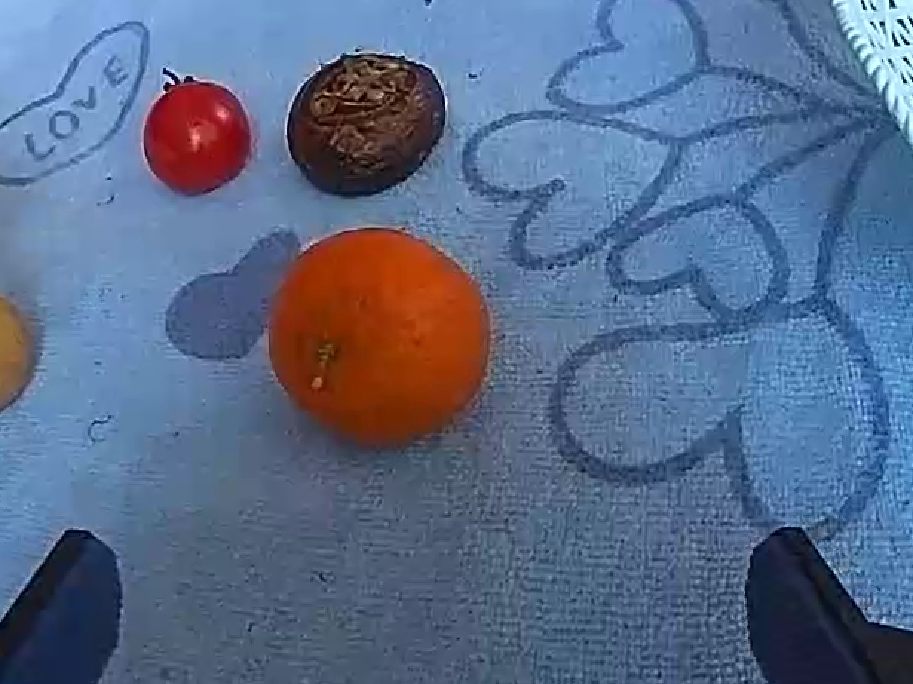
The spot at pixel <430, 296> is 2.7 cm above the table.
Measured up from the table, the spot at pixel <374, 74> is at 1.9 cm.
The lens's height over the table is 13.7 cm.
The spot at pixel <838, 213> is 0.0 cm above the table.
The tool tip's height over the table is 1.9 cm.
